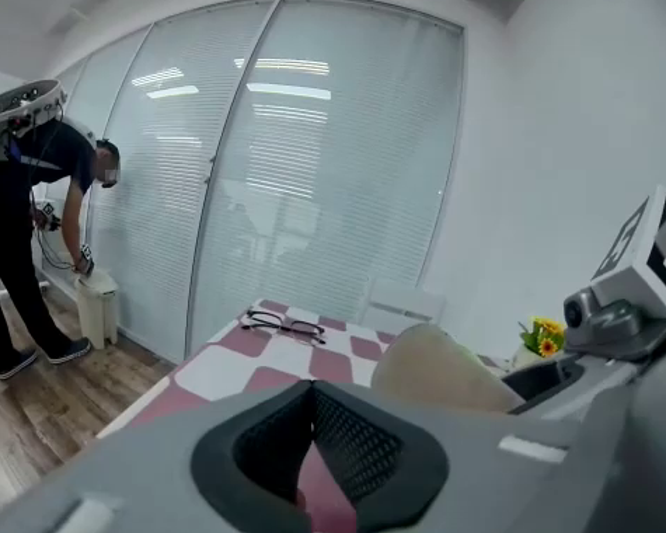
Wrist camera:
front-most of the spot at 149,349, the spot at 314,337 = the spot at 314,337
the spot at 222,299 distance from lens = 96.3 cm
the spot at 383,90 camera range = 83.0 cm
